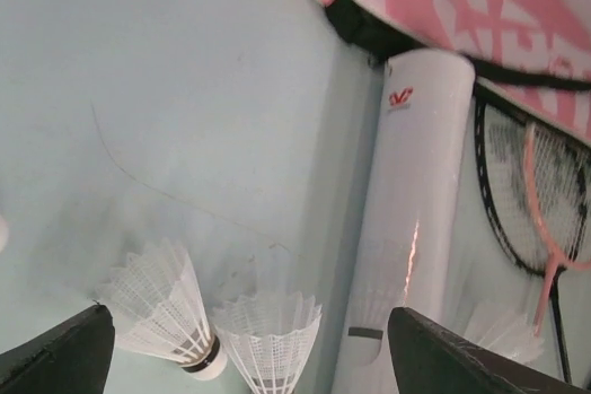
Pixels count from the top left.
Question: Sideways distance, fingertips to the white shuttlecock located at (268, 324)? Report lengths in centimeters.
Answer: 1.1cm right

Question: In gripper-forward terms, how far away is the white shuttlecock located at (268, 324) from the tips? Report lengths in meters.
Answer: 0.066m

